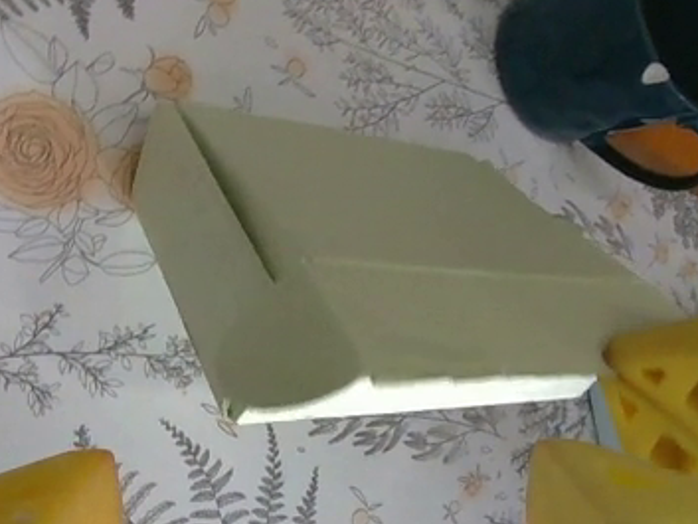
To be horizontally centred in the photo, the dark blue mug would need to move left.
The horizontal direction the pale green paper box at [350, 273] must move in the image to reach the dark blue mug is right.
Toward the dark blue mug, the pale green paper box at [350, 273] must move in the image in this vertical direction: up.
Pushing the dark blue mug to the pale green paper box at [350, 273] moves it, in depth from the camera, closer
